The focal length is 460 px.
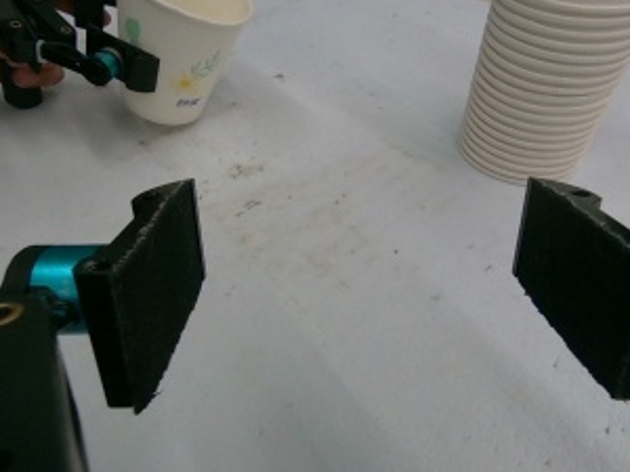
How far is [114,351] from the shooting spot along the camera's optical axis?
7.3cm

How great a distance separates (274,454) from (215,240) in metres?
0.111

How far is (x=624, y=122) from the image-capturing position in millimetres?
297

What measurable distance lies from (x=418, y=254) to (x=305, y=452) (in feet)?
0.347

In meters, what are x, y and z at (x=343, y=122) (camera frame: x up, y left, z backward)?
(0.076, -0.019, -0.305)

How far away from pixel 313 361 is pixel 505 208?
135mm

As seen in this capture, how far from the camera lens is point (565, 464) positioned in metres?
0.157

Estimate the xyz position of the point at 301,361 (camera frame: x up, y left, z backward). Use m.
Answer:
(-0.051, 0.005, -0.187)

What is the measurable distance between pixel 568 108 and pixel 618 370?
18.1 cm

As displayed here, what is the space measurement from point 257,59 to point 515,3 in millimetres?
221

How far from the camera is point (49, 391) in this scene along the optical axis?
54mm

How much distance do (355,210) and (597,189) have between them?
0.450ft

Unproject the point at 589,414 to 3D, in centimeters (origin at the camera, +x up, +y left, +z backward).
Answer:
(-6.7, -10.2, -16.8)

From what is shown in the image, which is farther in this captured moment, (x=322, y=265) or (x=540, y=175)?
(x=540, y=175)

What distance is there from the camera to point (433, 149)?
28.1 cm

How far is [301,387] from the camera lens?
0.179m

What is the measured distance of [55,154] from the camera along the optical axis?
0.953 feet

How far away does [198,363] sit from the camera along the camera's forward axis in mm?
188

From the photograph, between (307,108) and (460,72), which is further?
(460,72)

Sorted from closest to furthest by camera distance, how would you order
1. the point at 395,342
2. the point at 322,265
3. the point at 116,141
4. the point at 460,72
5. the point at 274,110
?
the point at 395,342, the point at 322,265, the point at 116,141, the point at 274,110, the point at 460,72

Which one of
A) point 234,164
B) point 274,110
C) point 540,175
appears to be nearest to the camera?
point 540,175

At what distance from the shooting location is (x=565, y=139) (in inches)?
9.23

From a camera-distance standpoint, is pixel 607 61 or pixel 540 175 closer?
pixel 607 61
